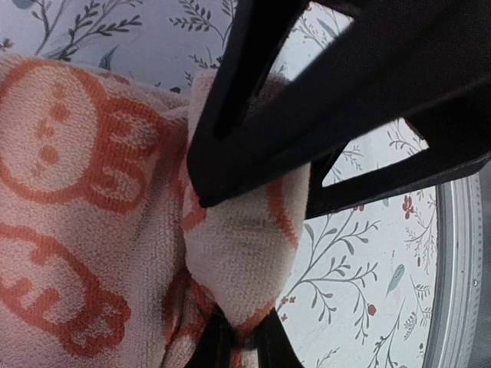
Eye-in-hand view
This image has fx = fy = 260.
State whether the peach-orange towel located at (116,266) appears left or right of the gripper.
left
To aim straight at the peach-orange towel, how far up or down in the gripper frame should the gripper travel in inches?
up 0.9
